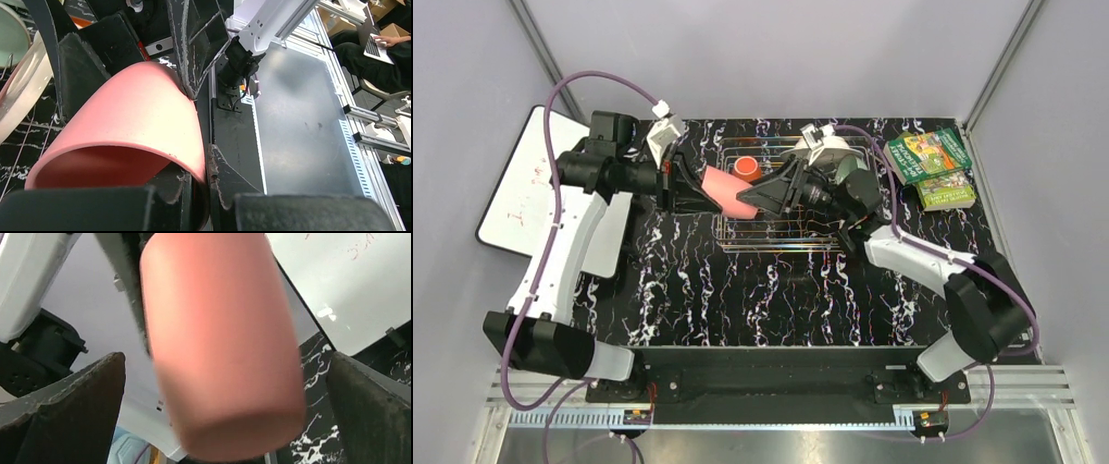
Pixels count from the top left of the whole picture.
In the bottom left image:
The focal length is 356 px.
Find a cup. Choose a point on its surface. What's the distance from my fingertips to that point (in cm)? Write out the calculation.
Where the fingertips would meet: at (222, 359), depth ≈ 14.9 cm
Cup: at (219, 331), depth ≈ 13.9 cm
Ahead = object depth − fingertip depth = 13.9 − 14.9 = -1.0 cm
Right of the fingertips ≈ -0.1 cm
Down from the fingertips ≈ -1.2 cm
Straight-line distance = √(ahead² + right² + down²) = √((-1.0)² + (-0.1)² + (-1.2)²) = 1.6 cm
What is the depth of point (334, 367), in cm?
13.7
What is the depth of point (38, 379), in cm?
40.3
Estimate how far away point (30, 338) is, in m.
0.41
